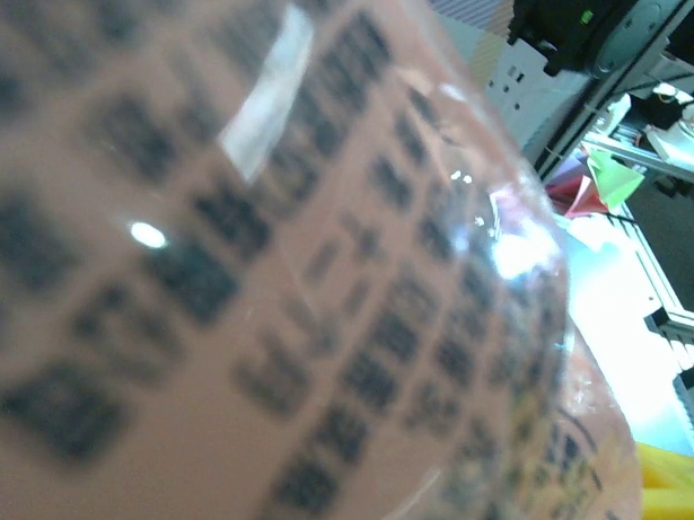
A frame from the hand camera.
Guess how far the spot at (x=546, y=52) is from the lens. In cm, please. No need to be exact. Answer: 36 centimeters.
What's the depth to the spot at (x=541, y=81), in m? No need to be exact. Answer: 0.36 meters.
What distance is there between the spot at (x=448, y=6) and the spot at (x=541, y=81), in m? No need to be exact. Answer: 0.35 meters.
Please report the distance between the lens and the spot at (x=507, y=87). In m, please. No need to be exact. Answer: 0.39 meters.
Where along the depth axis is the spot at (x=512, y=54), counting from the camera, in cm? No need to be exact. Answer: 38 centimeters.
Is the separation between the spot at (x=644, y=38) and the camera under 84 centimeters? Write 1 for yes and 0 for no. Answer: 1
